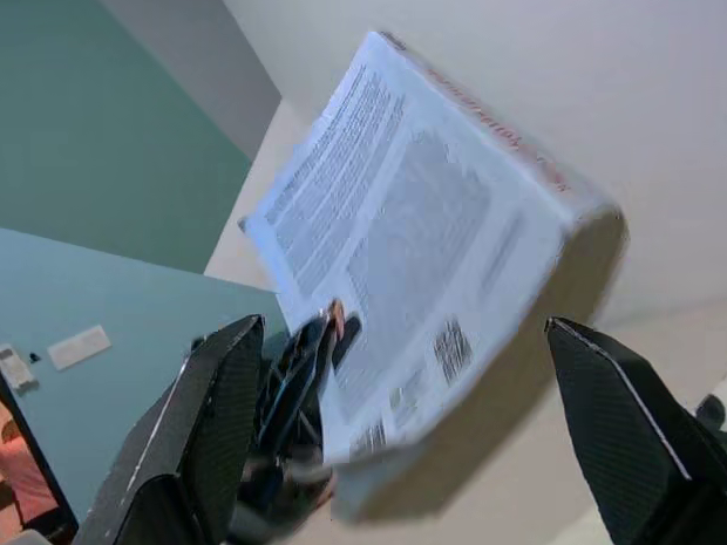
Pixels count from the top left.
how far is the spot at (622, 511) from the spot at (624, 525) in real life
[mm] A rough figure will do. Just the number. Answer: 2
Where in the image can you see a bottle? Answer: not in frame
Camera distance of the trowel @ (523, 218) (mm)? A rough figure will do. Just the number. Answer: not in frame
